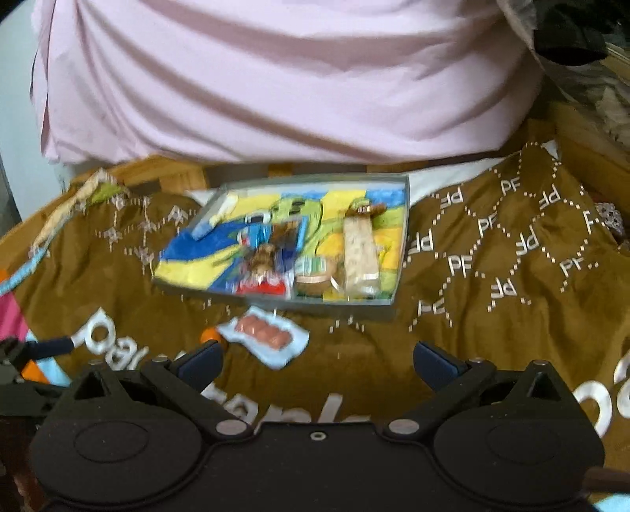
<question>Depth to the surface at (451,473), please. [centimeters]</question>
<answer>4.0</answer>
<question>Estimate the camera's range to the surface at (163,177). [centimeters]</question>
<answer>55.7</answer>
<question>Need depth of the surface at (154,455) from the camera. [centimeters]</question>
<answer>4.1</answer>
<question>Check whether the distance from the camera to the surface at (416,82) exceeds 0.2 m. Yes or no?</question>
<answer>yes</answer>
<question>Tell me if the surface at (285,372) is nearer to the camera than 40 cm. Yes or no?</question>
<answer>yes</answer>
